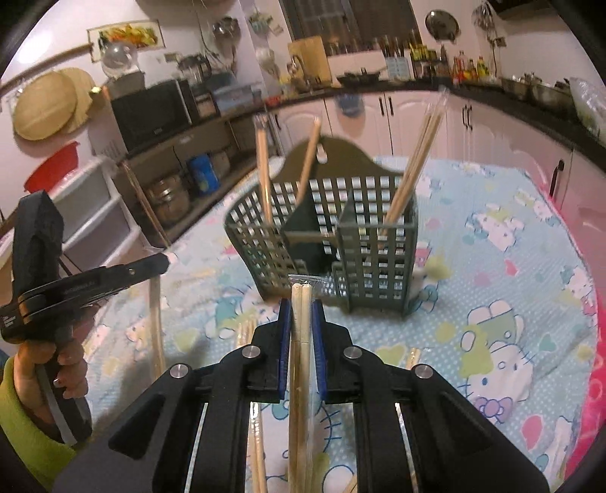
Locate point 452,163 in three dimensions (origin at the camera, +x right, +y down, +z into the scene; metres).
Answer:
(0.370, -0.212, 0.454)

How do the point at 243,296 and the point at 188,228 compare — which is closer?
the point at 243,296

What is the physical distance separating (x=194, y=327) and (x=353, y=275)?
0.212m

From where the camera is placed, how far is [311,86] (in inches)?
64.16

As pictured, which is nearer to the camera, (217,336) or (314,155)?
(314,155)

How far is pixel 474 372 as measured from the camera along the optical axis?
0.141 meters

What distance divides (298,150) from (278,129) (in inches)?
62.53

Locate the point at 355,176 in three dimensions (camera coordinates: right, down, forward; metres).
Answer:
(0.054, -0.073, 0.221)

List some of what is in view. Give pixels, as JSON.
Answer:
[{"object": "caddy", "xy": [322, 243]}]

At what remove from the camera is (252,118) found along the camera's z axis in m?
1.560

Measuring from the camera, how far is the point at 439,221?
0.309m

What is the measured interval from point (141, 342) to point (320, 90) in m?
1.885

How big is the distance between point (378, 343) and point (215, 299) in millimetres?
219

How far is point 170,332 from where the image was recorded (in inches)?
10.61

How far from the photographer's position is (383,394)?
5.5 cm

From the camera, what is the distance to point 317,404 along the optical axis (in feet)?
0.555

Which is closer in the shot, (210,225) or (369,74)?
(210,225)

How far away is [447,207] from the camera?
330mm
